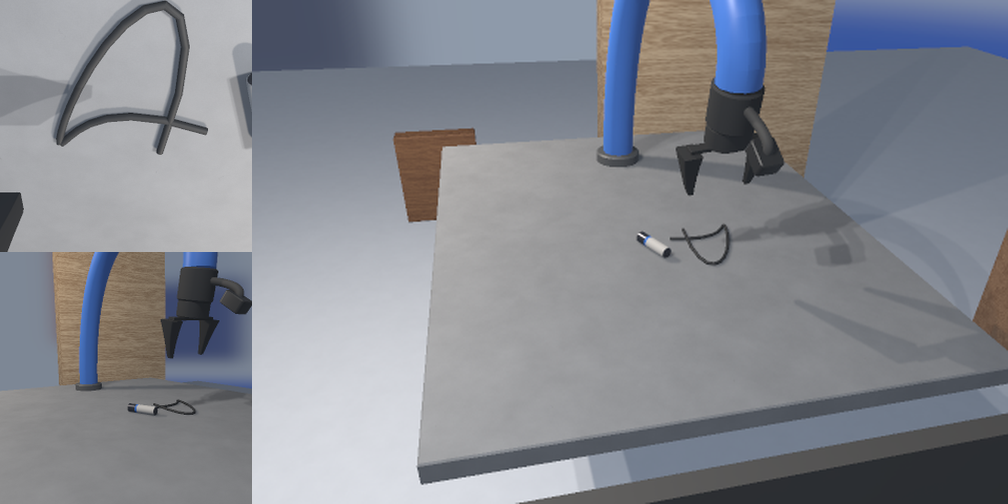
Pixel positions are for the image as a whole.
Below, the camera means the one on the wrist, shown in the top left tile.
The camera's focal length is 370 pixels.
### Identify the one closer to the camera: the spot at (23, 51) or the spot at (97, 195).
The spot at (23, 51)

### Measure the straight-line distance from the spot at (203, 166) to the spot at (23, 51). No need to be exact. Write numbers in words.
Sixteen centimetres

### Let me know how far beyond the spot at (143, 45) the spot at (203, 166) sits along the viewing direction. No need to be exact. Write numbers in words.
Six centimetres

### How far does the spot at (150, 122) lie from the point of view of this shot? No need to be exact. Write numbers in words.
Twenty-five centimetres

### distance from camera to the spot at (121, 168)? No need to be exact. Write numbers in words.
Twenty-nine centimetres

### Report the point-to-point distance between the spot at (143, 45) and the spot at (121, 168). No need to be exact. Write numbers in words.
Eleven centimetres

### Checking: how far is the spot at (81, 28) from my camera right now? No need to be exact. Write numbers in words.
Twenty-two centimetres

